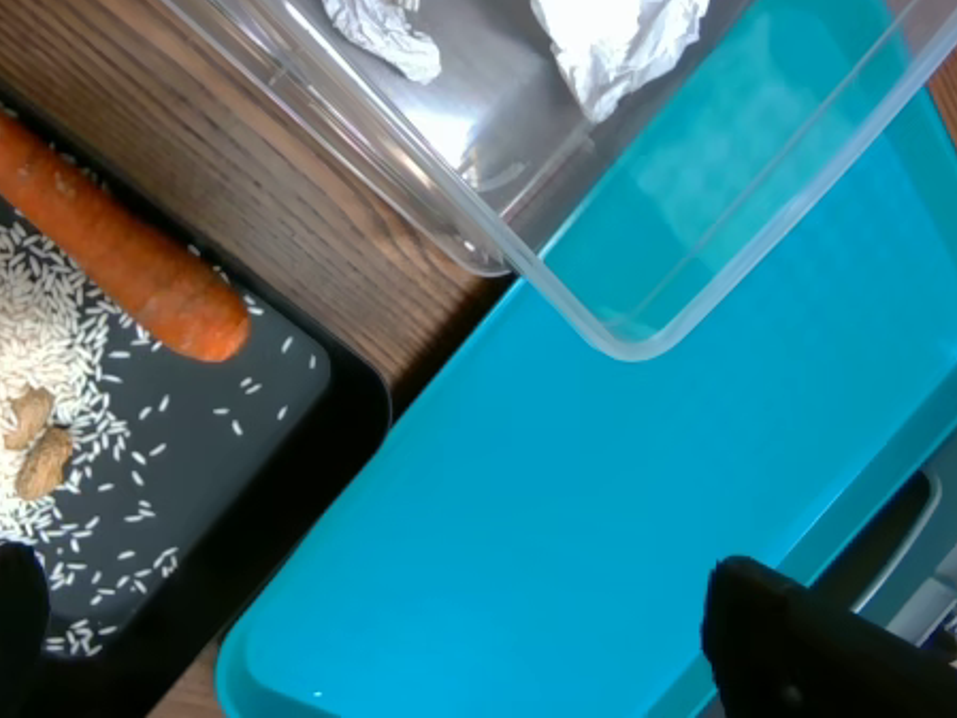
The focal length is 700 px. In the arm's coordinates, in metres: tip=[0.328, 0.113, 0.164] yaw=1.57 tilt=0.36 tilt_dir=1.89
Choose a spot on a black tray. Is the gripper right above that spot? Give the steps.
Black tray: pixel (111, 684)
Where the gripper would land: (225, 299)
Error right in the picture ≈ -0.053 m
Error up in the picture ≈ -0.158 m
Picture right, in the arm's axes = (cos(yaw), sin(yaw)) = (cos(1.57), sin(1.57)) = (0.001, 1.000)
Picture up, in the arm's axes = (-sin(yaw), cos(yaw)) = (-1.000, 0.001)
Move = error right × picture right + error up × picture up = -0.053 × (0.001, 1.000) + (-0.158) × (-1.000, 0.001) = (0.158, -0.053) m
Target = tip + move = (0.328, 0.113) + (0.158, -0.053) = (0.486, 0.060) m
Distance to move = √(0.158² + (-0.053)²) = 0.167 m
Lined up (within 0.02 m)? 0.167 ≥ 0.02, so no
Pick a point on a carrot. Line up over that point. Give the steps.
Carrot: pixel (150, 273)
Where the gripper would land: (225, 299)
Error right in the picture ≈ -0.021 m
Error up in the picture ≈ 0.010 m
Picture right, in the arm's axes = (cos(yaw), sin(yaw)) = (cos(1.57), sin(1.57)) = (0.001, 1.000)
Picture up, in the arm's axes = (-sin(yaw), cos(yaw)) = (-1.000, 0.001)
Move = error right × picture right + error up × picture up = -0.021 × (0.001, 1.000) + 0.010 × (-1.000, 0.001) = (-0.010, -0.021) m
Target = tip + move = (0.328, 0.113) + (-0.010, -0.021) = (0.318, 0.092) m
Distance to move = √((-0.010)² + (-0.021)²) = 0.023 m
Lined up before moving (within 0.02 m)? 0.023 ≥ 0.02, so no
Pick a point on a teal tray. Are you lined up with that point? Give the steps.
Teal tray: pixel (487, 591)
Where the gripper would land: (225, 299)
Error right in the picture ≈ 0.120 m
Error up in the picture ≈ -0.170 m
Picture right, in the arm's axes = (cos(yaw), sin(yaw)) = (cos(1.57), sin(1.57)) = (0.001, 1.000)
Picture up, in the arm's axes = (-sin(yaw), cos(yaw)) = (-1.000, 0.001)
Move = error right × picture right + error up × picture up = 0.120 × (0.001, 1.000) + (-0.170) × (-1.000, 0.001) = (0.170, 0.120) m
Target = tip + move = (0.328, 0.113) + (0.170, 0.120) = (0.498, 0.233) m
Distance to move = √(0.170² + 0.120²) = 0.208 m
Lined up (within 0.02 m)? 0.208 ≥ 0.02, so no
